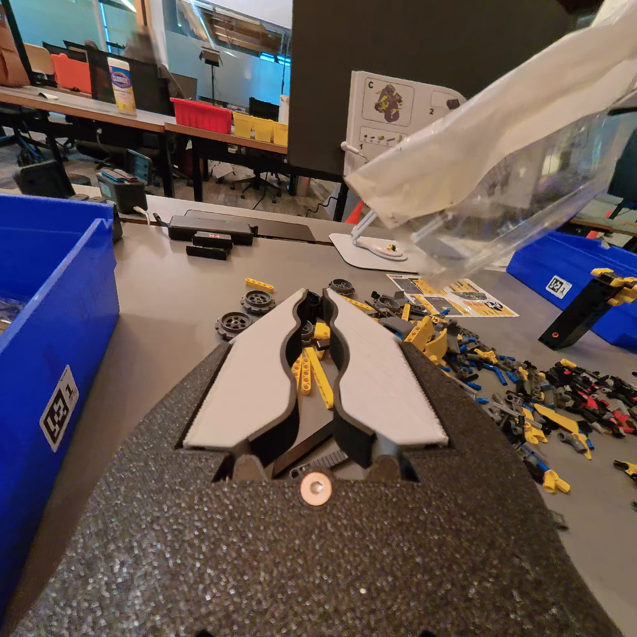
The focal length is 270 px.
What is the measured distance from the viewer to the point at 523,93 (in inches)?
5.59

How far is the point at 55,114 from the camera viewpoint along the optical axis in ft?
4.375

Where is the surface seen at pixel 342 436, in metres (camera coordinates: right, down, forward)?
(0.007, 0.033, 0.075)

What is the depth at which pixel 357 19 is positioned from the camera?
329 millimetres

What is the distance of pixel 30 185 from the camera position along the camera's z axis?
297 millimetres

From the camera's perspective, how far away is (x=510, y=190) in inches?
7.20

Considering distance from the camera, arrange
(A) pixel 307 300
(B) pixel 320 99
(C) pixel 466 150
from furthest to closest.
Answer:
(B) pixel 320 99 > (C) pixel 466 150 > (A) pixel 307 300

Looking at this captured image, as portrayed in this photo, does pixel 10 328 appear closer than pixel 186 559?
No

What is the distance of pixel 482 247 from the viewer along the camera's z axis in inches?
8.15

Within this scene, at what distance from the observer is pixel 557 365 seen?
1.125 ft

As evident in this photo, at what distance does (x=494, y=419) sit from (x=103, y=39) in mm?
6878

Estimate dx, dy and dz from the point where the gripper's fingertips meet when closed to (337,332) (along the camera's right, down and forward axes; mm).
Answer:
(7, 20, -50)

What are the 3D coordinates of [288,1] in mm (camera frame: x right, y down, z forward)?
(-520, -5553, 4676)

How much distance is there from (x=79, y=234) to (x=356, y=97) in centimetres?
35.5

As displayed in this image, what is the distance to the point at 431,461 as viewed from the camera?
6.0 cm

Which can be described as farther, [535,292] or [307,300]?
[535,292]

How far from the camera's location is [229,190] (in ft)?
11.362

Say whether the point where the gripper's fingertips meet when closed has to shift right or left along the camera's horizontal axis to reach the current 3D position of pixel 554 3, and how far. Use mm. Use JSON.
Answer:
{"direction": "right", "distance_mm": 358}

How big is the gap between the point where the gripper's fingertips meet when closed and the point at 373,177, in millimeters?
100

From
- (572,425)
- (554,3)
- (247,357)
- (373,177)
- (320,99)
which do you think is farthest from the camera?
(554,3)

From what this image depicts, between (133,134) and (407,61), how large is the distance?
1605mm

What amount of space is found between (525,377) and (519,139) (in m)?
0.254

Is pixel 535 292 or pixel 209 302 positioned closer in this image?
pixel 209 302

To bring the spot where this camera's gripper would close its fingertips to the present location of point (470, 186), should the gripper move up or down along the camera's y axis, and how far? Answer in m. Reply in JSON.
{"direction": "up", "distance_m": 0.073}

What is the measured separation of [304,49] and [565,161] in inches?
12.69

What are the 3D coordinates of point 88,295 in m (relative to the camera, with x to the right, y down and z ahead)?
(-0.154, -0.015, 0.179)
